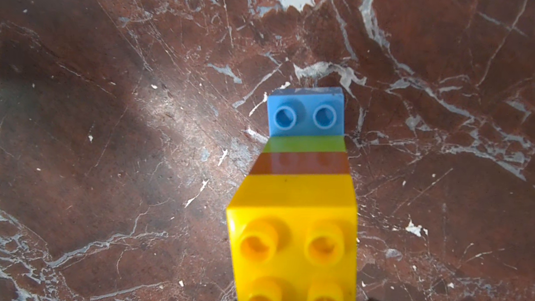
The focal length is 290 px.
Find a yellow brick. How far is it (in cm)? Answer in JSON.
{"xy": [292, 215], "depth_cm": 7.1}
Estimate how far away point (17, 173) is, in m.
0.207
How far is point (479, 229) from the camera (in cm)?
19.6
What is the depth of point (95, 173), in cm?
20.3
